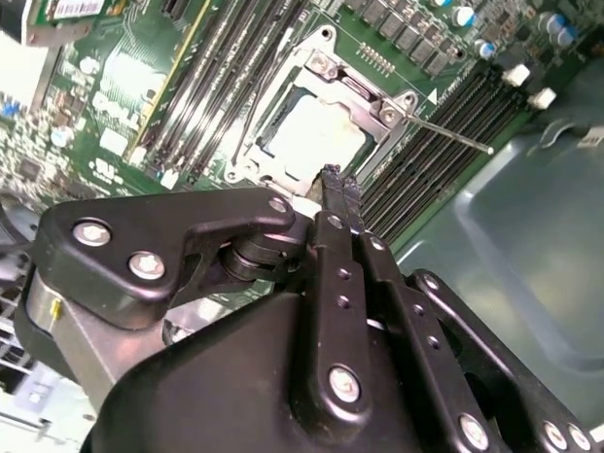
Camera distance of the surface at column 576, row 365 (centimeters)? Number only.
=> 13.3
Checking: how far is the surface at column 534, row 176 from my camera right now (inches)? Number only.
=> 7.7
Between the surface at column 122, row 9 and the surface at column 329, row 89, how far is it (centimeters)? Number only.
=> 10.8
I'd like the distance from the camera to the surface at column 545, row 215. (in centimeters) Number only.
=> 17.9
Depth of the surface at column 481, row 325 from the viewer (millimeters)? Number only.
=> 108
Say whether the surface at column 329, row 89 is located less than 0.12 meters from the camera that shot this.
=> Nope
